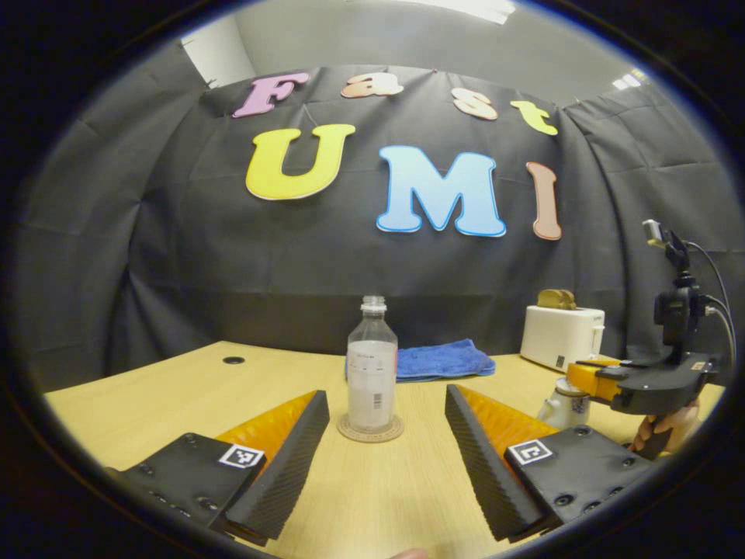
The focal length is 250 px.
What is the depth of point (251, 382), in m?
0.438
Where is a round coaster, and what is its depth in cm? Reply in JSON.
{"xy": [366, 437], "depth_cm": 28.1}
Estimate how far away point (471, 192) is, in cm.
66.8
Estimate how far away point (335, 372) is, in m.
0.551
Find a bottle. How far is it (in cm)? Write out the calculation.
Position in the image: (373, 346)
Opposite edges: (346, 362), (396, 365)
Span in the image = √((396 − 346)² + (365 − 362)²) = 50 px
True span ≈ 6.3 cm
Depth = focal length × true span ÷ span in the image = 250 × 6.3 ÷ 50 = 31.5 cm
